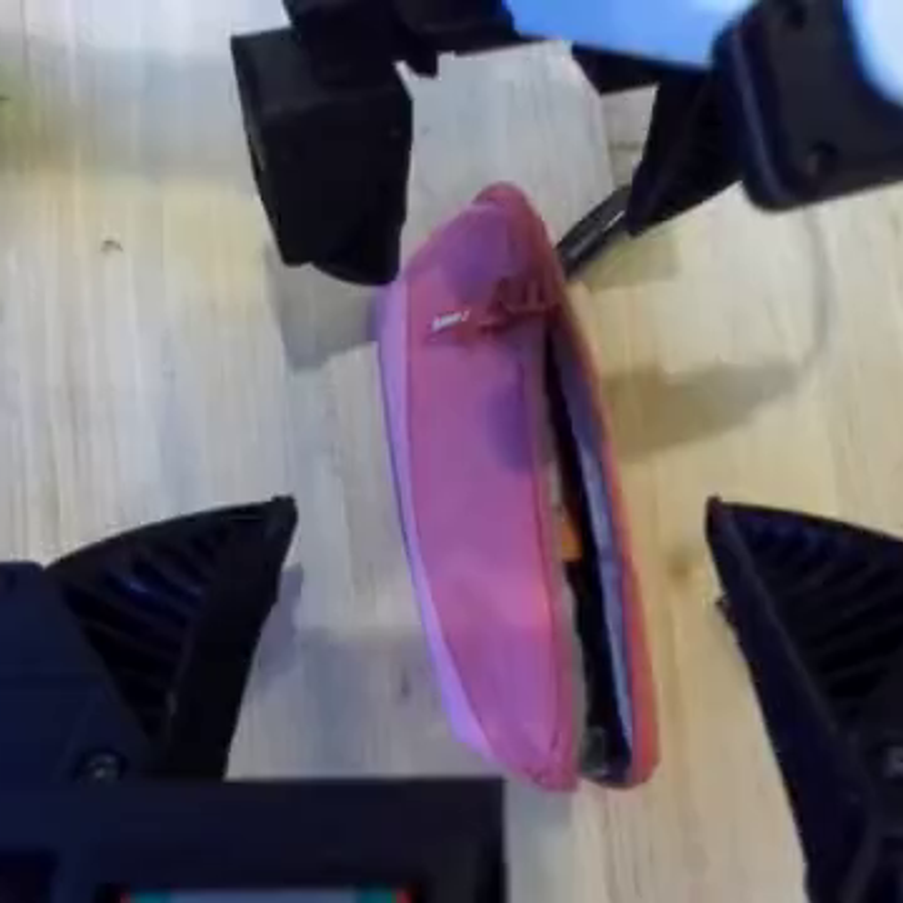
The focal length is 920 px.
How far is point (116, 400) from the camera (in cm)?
37.0
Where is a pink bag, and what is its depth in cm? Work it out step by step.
Location: (512, 512)
Edge pixels: (459, 216), (561, 789)
Size in pixels = √((561 - 459)² + (789 - 216)²) = 582 px
Actual size ≈ 21.3 cm
Distance from the camera = focal length · actual size / size in pixels = 920 · 21.3 / 582 = 33.7 cm
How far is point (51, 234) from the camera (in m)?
0.37
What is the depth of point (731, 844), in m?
0.40
